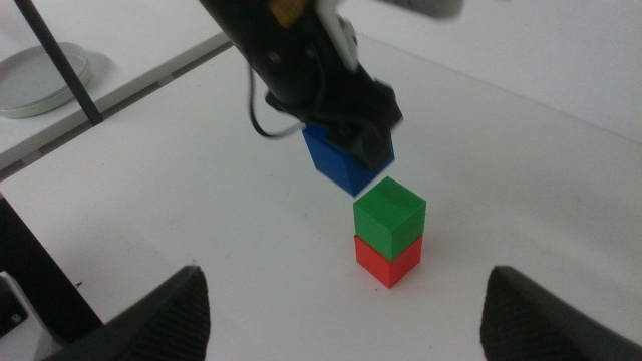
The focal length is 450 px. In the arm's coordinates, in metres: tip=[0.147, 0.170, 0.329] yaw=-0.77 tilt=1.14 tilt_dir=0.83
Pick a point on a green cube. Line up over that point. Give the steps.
Green cube: pixel (388, 209)
Going straight down, the gripper lands: below the image
Offset right in the image ≈ 0.042 m
Offset up in the image ≈ 0.221 m
Image right, in the arm's axes = (cos(yaw), sin(yaw)) = (cos(-0.77), sin(-0.77)) = (0.718, -0.696)
Image up, in the arm's axes = (-sin(yaw), cos(yaw)) = (0.696, 0.718)
Move = offset right * image right + offset up * image up = 0.042 * (0.718, -0.696) + 0.221 * (0.696, 0.718) = (0.184, 0.129) m
Target = tip + move = (0.147, 0.170) + (0.184, 0.129) = (0.331, 0.299) m
Distance to move = sqrt(0.184^2 + 0.129^2) = 0.225 m
Already lined up (within 0.02 m)? 0.225 >= 0.02, so no
